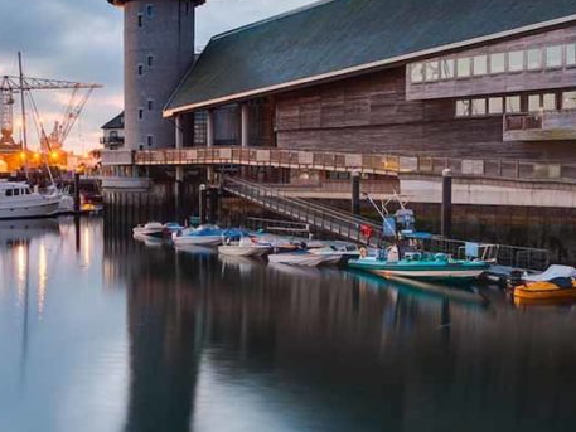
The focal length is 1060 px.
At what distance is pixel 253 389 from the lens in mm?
23637

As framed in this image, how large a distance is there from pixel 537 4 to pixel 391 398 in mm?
30809

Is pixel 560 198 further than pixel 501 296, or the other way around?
pixel 560 198

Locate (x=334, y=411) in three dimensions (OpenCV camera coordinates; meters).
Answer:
(0.95, 4.00, 21.79)

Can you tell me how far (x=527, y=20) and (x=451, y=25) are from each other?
21.2ft

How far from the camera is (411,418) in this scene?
21315 millimetres

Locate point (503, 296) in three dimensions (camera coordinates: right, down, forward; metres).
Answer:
(7.36, 2.76, 36.69)

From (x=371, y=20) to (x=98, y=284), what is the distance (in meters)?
29.0

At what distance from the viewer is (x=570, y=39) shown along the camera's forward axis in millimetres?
46376

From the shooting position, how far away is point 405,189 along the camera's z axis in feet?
171

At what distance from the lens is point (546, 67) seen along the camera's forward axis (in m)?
47.4

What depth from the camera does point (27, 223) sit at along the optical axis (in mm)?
78685

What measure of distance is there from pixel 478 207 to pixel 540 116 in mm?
5091

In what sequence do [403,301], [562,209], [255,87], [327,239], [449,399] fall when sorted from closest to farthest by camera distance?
1. [449,399]
2. [403,301]
3. [562,209]
4. [327,239]
5. [255,87]

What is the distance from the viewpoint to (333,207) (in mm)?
59114

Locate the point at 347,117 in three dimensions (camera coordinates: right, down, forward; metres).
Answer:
(3.46, -5.78, 62.56)

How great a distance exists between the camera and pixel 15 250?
5744 centimetres

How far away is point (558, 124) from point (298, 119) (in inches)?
902

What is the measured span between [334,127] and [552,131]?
18.4 m

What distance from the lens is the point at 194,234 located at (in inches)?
2246

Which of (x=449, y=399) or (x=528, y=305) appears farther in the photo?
(x=528, y=305)

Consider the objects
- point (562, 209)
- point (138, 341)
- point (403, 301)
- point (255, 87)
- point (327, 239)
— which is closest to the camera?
point (138, 341)

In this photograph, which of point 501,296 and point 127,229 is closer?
point 501,296
